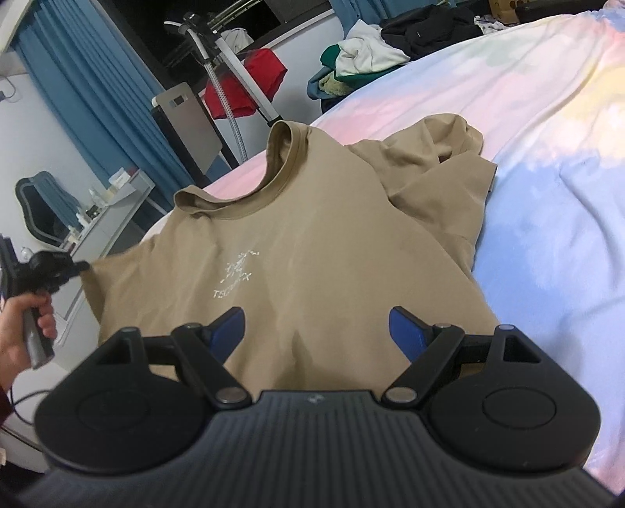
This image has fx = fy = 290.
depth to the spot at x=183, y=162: 94.3 cm.
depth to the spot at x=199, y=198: 41.7 cm.
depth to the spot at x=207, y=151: 108.1 cm.
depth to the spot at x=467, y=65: 37.4 cm.
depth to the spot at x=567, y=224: 15.2 cm.
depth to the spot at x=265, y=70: 112.1 cm.
